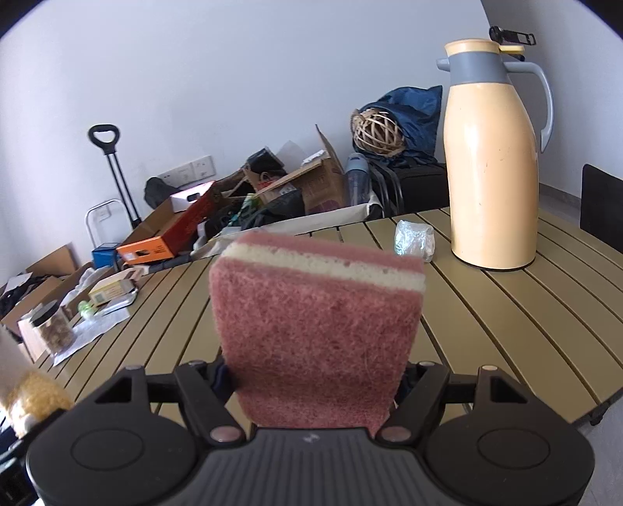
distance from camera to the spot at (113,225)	117.4 cm.
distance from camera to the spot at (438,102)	80.9 cm.
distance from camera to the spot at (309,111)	100.5 cm.
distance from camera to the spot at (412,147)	88.8 cm.
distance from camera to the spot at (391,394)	9.2 cm.
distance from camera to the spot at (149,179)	104.4 cm.
